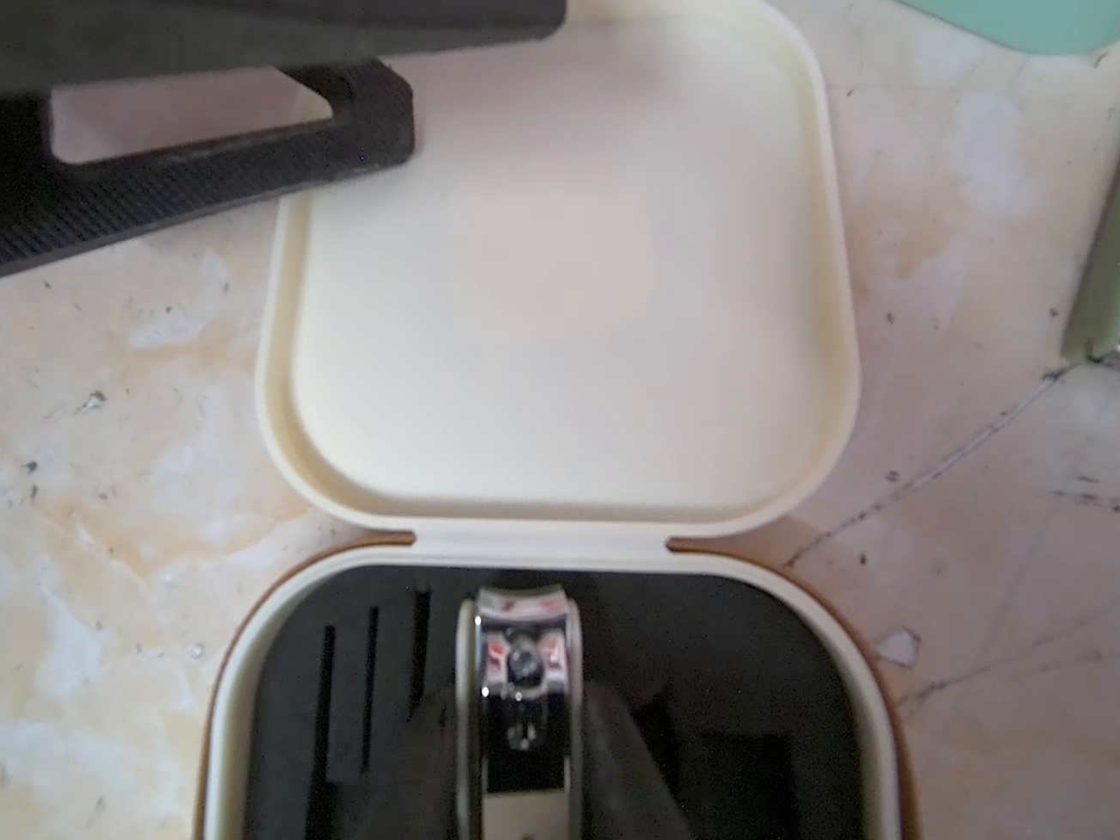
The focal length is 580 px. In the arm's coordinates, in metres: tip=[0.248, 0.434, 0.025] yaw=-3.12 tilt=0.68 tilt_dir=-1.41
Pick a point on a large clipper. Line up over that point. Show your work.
Large clipper: pixel (519, 736)
Spot straight below the gripper: (509, 745)
Error right in the picture ≈ 0.002 m
Error up in the picture ≈ 0.003 m
Picture right, in the arm's axes = (cos(yaw), sin(yaw)) = (cos(-3.12), sin(-3.12)) = (-1.000, -0.022)
Picture up, in the arm's axes = (-sin(yaw), cos(yaw)) = (0.022, -1.000)
Move = error right × picture right + error up × picture up = 0.002 × (-1.000, -0.022) + 0.003 × (0.022, -1.000) = (-0.002, -0.003) m
New position = tip + move = (0.248, 0.434) + (-0.002, -0.003) = (0.246, 0.431) m
Length of the move = √((-0.002)² + (-0.003)²) = 0.004 m
Lined up before moving (within 0.02 m)? 0.004 < 0.02, so yes
